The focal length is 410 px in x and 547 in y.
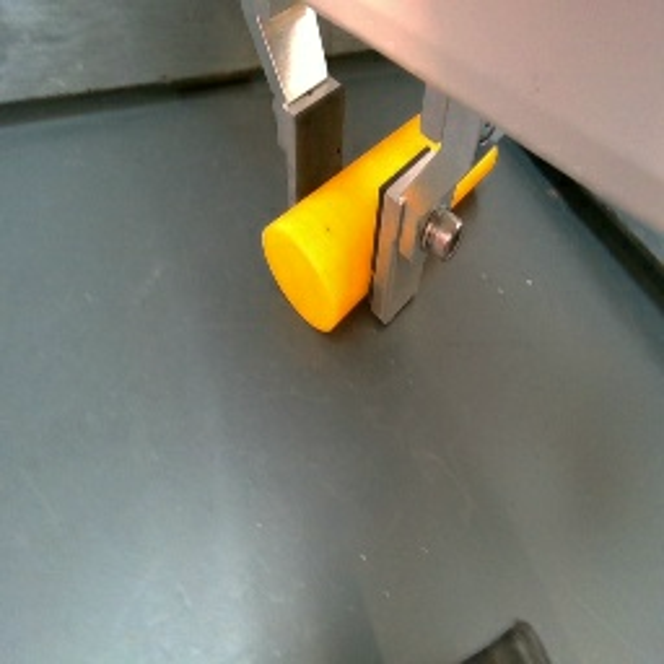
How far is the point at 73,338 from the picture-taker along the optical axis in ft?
0.425

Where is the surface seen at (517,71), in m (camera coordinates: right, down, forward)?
(0.029, -0.030, 0.061)

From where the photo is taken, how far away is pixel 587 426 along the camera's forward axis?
12.6 cm

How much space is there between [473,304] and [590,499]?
2.30 inches

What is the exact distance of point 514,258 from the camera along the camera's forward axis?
6.32 inches

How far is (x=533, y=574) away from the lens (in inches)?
4.09

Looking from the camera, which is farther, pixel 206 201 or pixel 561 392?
pixel 206 201

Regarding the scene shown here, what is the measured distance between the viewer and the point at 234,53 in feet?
0.656

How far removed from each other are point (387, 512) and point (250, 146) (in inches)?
5.34

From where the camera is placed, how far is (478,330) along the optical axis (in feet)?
0.465

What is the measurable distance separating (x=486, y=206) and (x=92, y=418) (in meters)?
0.161

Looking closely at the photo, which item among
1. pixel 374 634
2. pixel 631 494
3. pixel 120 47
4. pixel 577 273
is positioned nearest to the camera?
pixel 374 634

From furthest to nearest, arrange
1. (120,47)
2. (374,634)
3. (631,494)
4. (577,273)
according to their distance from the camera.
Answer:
(120,47) > (577,273) > (631,494) > (374,634)

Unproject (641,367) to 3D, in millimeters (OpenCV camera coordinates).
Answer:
(110, 8, 139)

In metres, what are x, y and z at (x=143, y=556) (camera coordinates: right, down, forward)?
(-0.045, 0.041, 0.100)

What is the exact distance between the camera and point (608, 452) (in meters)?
0.122

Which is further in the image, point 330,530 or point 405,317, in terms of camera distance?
point 405,317

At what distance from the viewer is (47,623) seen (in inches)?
3.63

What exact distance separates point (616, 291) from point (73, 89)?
9.40 inches

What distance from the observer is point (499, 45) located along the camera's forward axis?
6.2 cm

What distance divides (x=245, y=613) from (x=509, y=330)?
10.9 cm

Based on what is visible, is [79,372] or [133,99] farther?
[133,99]

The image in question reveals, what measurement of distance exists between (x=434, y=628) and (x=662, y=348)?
0.380 feet
